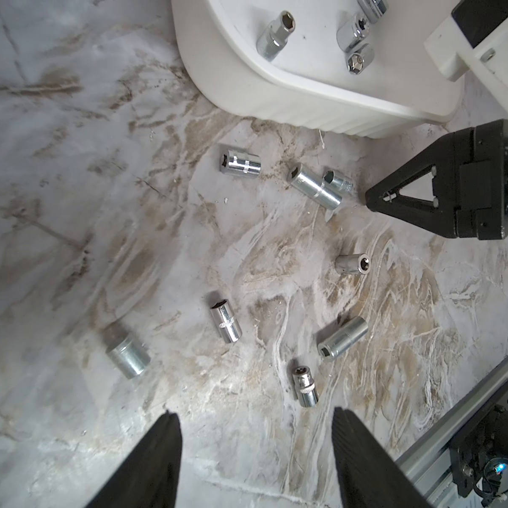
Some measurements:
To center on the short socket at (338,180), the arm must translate right.
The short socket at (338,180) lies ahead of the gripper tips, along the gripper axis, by 0.183 meters.
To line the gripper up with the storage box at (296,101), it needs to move 0.023 meters right.
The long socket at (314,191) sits 0.175 meters from the gripper's fingertips.
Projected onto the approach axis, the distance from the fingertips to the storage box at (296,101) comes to 0.132 meters.
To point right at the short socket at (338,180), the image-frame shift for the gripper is up.
